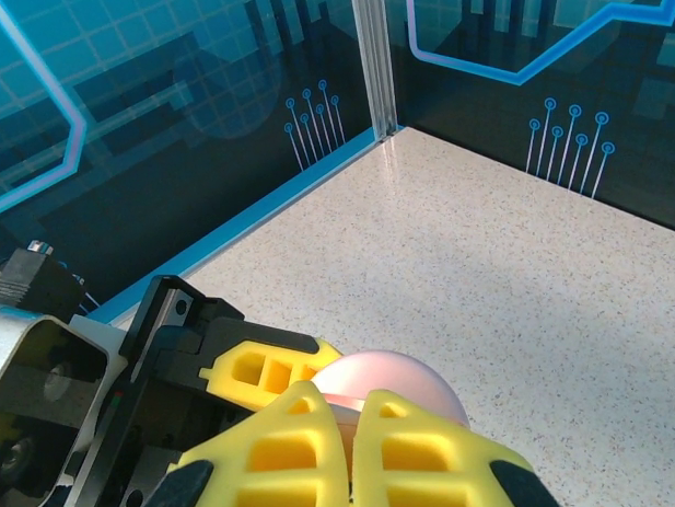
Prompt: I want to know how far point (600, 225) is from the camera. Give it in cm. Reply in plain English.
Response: By my estimate, point (600, 225) is 59.7 centimeters from the camera.

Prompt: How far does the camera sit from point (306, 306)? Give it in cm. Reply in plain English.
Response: In camera coordinates, point (306, 306) has a depth of 60.2 centimeters.

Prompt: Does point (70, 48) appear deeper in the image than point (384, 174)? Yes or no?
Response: no

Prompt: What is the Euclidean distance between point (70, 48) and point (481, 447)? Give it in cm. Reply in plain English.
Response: The distance of point (70, 48) from point (481, 447) is about 63.9 centimeters.

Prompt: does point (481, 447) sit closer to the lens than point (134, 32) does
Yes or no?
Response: yes

